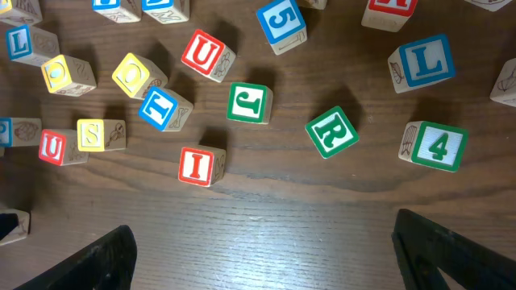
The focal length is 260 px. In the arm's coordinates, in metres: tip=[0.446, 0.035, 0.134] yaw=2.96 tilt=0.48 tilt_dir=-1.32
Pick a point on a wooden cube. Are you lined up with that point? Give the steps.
Wooden cube: pixel (203, 158)
Where the gripper would land: (290, 184)
Offset right in the image ≈ -0.069 m
Offset up in the image ≈ 0.024 m
Image right, in the arm's axes = (cos(yaw), sin(yaw)) = (cos(2.96), sin(2.96)) = (-0.984, 0.181)
Image up, in the arm's axes = (-sin(yaw), cos(yaw)) = (-0.181, -0.984)
Move = offset right × image right + offset up × image up = -0.069 × (-0.984, 0.181) + 0.024 × (-0.181, -0.984) = (0.064, -0.036) m
Target = tip + move = (0.446, 0.035) + (0.064, -0.036) = (0.510, -0.001) m
Distance to move = √(0.064² + (-0.036)²) = 0.073 m
Lined up (within 0.02 m)? 0.073 ≥ 0.02, so no
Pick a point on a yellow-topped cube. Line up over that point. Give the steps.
Yellow-topped cube: pixel (101, 133)
Where the gripper would land: (290, 184)
Offset right in the image ≈ -0.171 m
Offset up in the image ≈ 0.045 m
Image right, in the arm's axes = (cos(yaw), sin(yaw)) = (cos(2.96), sin(2.96)) = (-0.984, 0.181)
Image up, in the arm's axes = (-sin(yaw), cos(yaw)) = (-0.181, -0.984)
Move = offset right × image right + offset up × image up = -0.171 × (-0.984, 0.181) + 0.045 × (-0.181, -0.984) = (0.160, -0.075) m
Target = tip + move = (0.446, 0.035) + (0.160, -0.075) = (0.606, -0.040) m
Distance to move = √(0.160² + (-0.075)²) = 0.177 m
Already lined up (within 0.02 m)? 0.177 ≥ 0.02, so no
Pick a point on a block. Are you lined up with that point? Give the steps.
Block: pixel (422, 67)
Where the gripper would land: (290, 184)
Offset right in the image ≈ 0.093 m
Offset up in the image ≈ 0.088 m
Image right, in the arm's axes = (cos(yaw), sin(yaw)) = (cos(2.96), sin(2.96)) = (-0.984, 0.181)
Image up, in the arm's axes = (-sin(yaw), cos(yaw)) = (-0.181, -0.984)
Move = offset right × image right + offset up × image up = 0.093 × (-0.984, 0.181) + 0.088 × (-0.181, -0.984) = (-0.107, -0.070) m
Target = tip + move = (0.446, 0.035) + (-0.107, -0.070) = (0.339, -0.035) m
Distance to move = √((-0.107)² + (-0.070)²) = 0.128 m
Lined up (within 0.02 m)? 0.128 ≥ 0.02, so no
